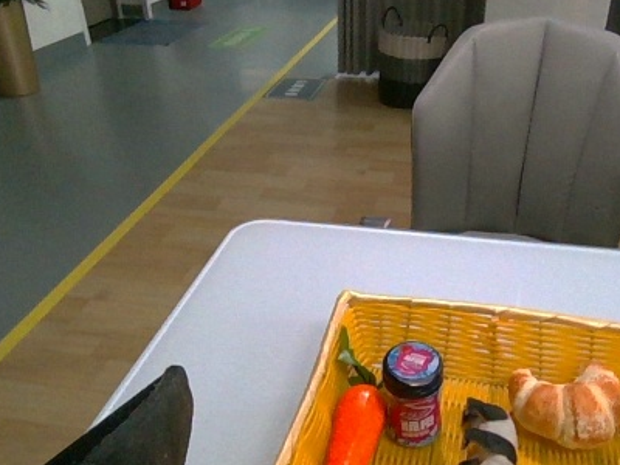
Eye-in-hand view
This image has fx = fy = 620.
Of pixel column 557, row 68 and pixel column 78, row 324, the one with the larger depth is pixel column 78, row 324.
The estimated depth of pixel column 366, row 354 from the camera is 57.6 centimeters.
The distance between the lens and pixel column 346, row 347 is 53.9 centimeters.
Of pixel column 563, row 117 and pixel column 521, row 368, the one farther from the camera is pixel column 563, row 117.
Along the camera's viewing axis, pixel column 454, row 335 is 55.8 centimeters out.
The distance separating pixel column 366, row 354 and pixel column 346, row 347 is roughly 4.4 centimeters.
A straight line from pixel column 521, row 368 to pixel column 563, row 117 would be 58.3 centimeters long.
